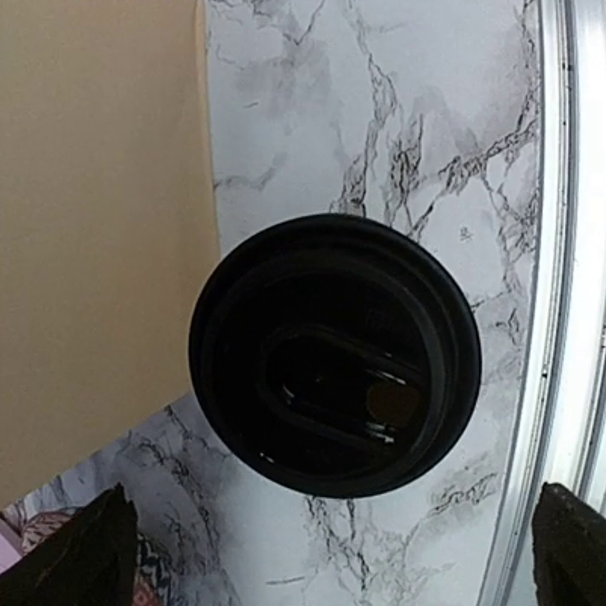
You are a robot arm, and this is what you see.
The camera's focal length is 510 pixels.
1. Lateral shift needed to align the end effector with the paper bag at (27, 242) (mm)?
92 mm left.
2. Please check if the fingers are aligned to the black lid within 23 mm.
Yes.
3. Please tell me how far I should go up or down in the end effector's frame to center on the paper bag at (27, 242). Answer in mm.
34 mm up.
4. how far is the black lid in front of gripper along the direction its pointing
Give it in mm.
50 mm.
